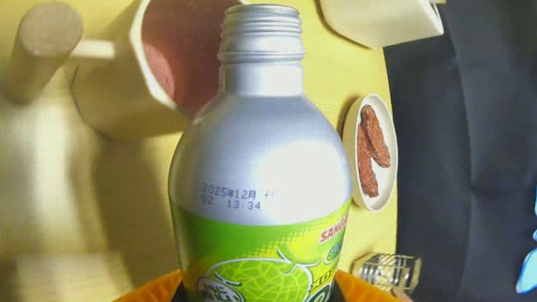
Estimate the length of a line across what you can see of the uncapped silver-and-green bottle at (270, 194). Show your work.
Actual size ≈ 5.6 cm
Edge pixels: (170, 194), (350, 194)
Apparent size = 350 - 170 = 180 px
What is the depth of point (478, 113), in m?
0.561
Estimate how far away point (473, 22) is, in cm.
53.8
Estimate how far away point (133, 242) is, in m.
0.220
